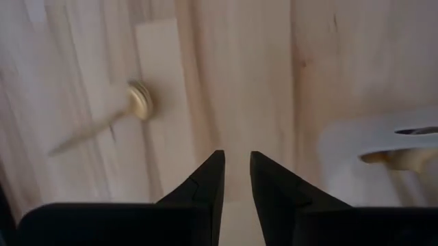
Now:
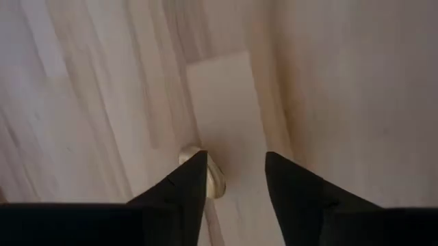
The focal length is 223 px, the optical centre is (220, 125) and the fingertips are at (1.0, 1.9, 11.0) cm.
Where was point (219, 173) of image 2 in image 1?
[151, 103]
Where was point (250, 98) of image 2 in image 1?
[176, 50]
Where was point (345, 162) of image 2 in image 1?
[232, 103]
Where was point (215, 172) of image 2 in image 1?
[149, 100]
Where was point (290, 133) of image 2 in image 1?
[200, 78]
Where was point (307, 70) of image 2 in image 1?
[211, 35]
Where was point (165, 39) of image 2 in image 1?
[122, 3]
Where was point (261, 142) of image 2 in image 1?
[182, 83]
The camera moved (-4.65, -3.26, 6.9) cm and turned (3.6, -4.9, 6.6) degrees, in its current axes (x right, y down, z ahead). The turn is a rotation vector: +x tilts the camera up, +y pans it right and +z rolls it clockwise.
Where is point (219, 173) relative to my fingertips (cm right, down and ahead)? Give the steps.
In image 1: (151, 103)
Lens distortion: small
Without the rotation = (151, 103) rotated by (-3.6, 4.9, -6.6) degrees = (170, 124)
Disparity in x = 170 - 219 = -49 px
Pixels from centre = 170 - 220 = -50 px
Depth = (focal length × move right - pixels from centre × move ahead) / disparity = (223 × (-4.65) - (-50) × 6.9) / (-49) = (-1036.95 - (-345)) / (-49) = -691.95 / (-49) = 14.1 cm
Right of the camera = (x - centre x) × depth / focal length = (219 - 220) × 14.1 / 223 = -0.1 cm
Down from the camera = (y - centre y) × depth / focal length = (173 - 125) × 14.1 / 223 = 3.0 cm
Offset = (right, down, depth) - fingertips = (-0.1, 3.0, 14.1) - (1.0, 1.9, 11.0) = (-1.1, 1.1, 3.1) cm
If I closed now, would that point be between the fingertips? no
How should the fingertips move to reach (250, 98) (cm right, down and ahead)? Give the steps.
In image 1: (176, 50)
Lens distortion: small
Without the rotation = (176, 50) rotated by (-3.6, 4.9, -6.6) degrees = (189, 70)
Disparity in x = 189 - 250 = -61 px
Pixels from centre = 189 - 220 = -31 px
Depth = (focal length × move right - pixels from centre × move ahead) / disparity = (223 × (-4.65) - (-31) × 6.9) / (-61) = (-1036.95 - (-213.9)) / (-61) = -823.05 / (-61) = 13.5 cm
Right of the camera = (x - centre x) × depth / focal length = (250 - 220) × 13.5 / 223 = 1.8 cm
Down from the camera = (y - centre y) × depth / focal length = (98 - 125) × 13.5 / 223 = -1.6 cm
Offset = (right, down, depth) - fingertips = (1.8, -1.6, 13.5) - (1.0, 1.9, 11.0) = (0.8, -3.5, 2.5) cm
If I closed now, would that point be between the fingertips? no
